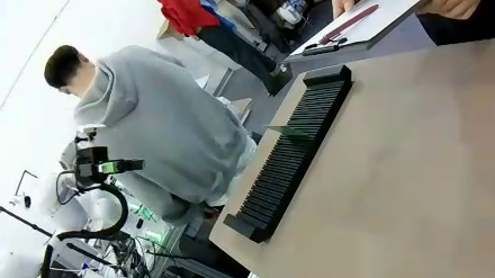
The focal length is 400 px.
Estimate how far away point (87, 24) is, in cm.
420.5
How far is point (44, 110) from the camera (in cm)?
415.2
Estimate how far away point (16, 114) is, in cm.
397.9
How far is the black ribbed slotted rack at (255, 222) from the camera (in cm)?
99.4
